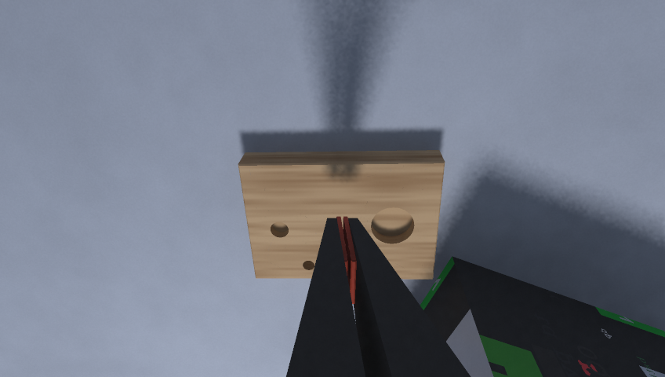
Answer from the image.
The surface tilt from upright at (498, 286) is 0 degrees.
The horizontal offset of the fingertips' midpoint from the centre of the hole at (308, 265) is 36 mm.
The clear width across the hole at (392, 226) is 18 mm.
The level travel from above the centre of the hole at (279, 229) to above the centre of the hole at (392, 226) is 49 mm.
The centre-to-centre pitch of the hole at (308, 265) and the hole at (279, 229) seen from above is 22 mm.
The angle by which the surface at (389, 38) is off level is 0 degrees.
